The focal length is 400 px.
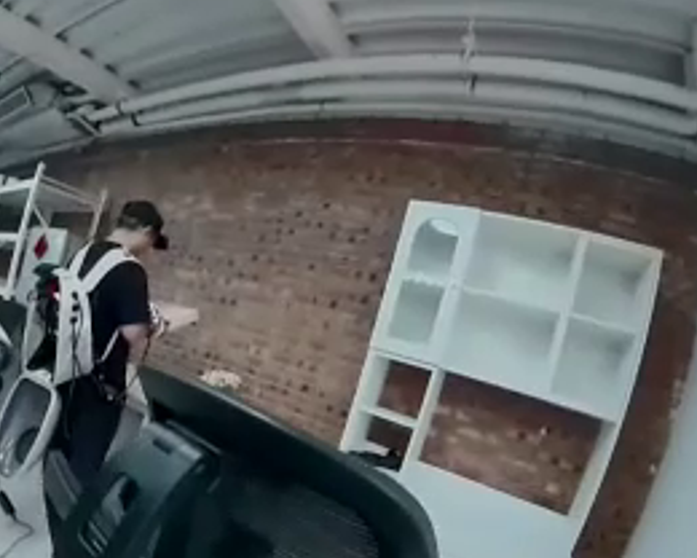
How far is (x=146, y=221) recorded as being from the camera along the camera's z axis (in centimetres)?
163.5

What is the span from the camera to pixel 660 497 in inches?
49.49

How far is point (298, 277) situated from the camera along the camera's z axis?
7.324 feet

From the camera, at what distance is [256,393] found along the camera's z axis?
2.137 meters

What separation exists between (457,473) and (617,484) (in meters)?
0.706

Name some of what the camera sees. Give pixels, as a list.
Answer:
- backrest (239,484)

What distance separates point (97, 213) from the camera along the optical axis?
301.1 cm

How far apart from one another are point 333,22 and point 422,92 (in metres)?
0.629

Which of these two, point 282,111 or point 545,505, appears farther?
point 282,111

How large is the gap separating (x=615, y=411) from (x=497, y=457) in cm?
55.3

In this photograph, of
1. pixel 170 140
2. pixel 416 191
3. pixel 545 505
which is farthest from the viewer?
pixel 170 140

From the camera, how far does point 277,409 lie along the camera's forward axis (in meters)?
2.066

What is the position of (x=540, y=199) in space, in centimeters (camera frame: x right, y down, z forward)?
(88.2, -39.2, 188.0)

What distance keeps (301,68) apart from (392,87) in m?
0.456

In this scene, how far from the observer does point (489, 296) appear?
5.114 ft

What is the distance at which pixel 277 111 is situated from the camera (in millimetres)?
2412

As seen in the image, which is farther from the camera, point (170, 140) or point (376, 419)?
point (170, 140)

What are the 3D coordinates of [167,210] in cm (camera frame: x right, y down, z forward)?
(-126.8, -53.5, 279.3)
